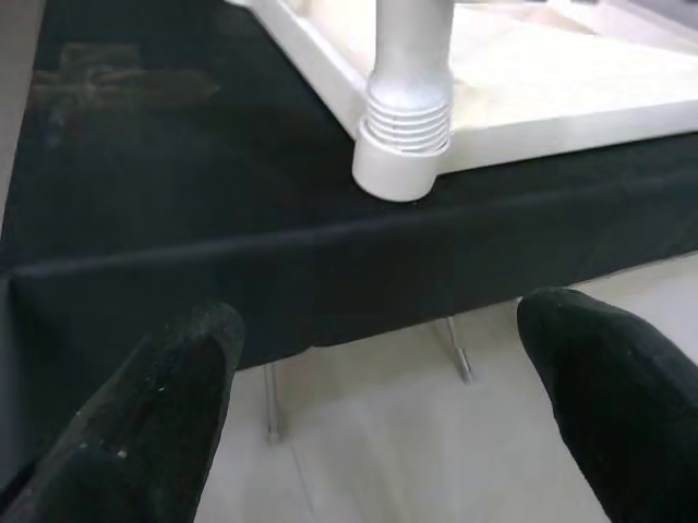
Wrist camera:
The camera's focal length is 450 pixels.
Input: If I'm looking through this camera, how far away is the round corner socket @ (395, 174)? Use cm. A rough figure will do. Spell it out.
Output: twenty-five centimetres
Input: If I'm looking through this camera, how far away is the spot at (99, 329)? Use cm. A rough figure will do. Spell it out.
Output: twenty-two centimetres
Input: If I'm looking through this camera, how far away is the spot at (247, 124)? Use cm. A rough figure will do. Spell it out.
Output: thirty-one centimetres
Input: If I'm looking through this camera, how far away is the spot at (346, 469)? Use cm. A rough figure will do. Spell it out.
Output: eighty-three centimetres
